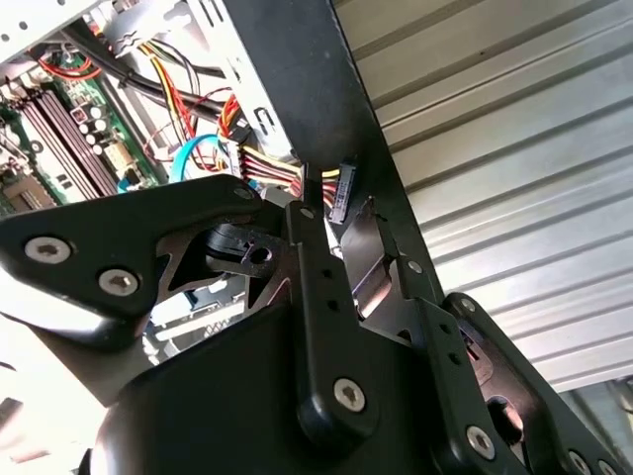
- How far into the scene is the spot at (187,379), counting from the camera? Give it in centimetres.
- ~6.1 cm
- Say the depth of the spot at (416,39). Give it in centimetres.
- ~29.0 cm
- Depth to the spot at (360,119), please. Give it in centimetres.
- ~15.1 cm
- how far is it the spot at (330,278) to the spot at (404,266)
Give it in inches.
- ~1.4 in
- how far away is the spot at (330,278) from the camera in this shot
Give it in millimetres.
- ~91 mm
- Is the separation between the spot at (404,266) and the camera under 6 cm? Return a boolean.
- False
